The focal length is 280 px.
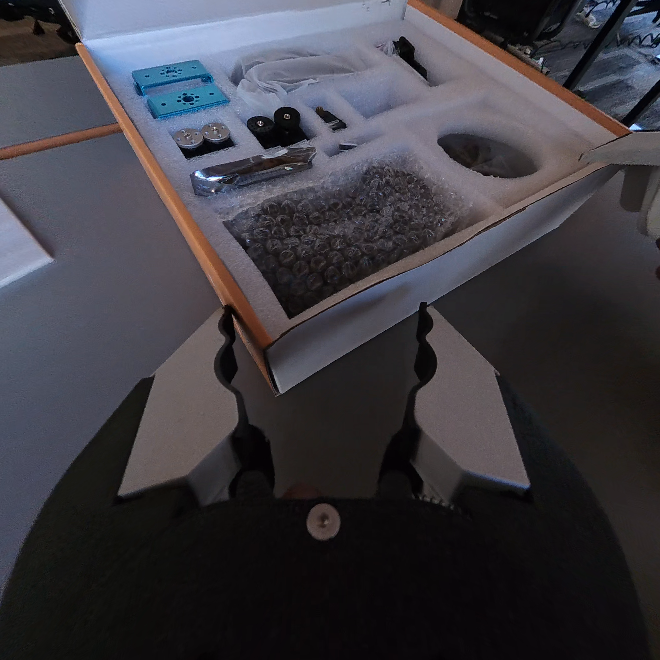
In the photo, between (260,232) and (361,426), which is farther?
(361,426)

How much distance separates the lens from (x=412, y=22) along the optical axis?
308 mm

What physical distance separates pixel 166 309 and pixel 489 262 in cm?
26.0

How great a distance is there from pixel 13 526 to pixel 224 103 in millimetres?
306

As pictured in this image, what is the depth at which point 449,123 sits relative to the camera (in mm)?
230

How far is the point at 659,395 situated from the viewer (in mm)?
216

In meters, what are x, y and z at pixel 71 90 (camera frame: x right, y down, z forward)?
(-0.296, -0.274, 0.317)

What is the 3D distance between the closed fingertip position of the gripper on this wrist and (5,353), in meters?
0.226

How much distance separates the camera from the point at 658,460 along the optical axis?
195 mm

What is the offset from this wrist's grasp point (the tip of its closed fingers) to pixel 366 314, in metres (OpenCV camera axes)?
(0.021, 0.006, 0.005)

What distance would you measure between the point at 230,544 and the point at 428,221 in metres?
0.193

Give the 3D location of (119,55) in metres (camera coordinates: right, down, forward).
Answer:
(-0.171, -0.222, 0.225)

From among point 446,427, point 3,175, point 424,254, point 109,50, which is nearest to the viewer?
point 446,427

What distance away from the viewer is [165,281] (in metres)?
0.222

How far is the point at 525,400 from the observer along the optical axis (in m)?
0.206

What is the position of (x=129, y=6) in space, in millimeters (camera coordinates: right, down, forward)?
(-159, -257, 220)

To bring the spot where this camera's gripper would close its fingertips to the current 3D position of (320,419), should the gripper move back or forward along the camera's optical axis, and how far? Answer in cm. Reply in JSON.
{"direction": "forward", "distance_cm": 3.5}

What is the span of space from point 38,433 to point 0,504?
3.7cm

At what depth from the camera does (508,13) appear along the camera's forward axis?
4.837ft

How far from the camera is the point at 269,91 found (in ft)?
0.747

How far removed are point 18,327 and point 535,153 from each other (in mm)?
411

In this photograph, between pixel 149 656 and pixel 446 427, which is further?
pixel 446 427

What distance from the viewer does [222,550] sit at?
0.152ft

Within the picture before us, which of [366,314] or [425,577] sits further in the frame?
[366,314]

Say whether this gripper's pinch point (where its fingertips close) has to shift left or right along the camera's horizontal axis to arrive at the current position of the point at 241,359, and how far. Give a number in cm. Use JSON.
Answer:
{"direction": "left", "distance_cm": 6.4}

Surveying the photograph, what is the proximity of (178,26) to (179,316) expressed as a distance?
0.250 m

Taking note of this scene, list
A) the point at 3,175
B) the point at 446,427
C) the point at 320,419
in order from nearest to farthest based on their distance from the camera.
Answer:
the point at 446,427
the point at 320,419
the point at 3,175
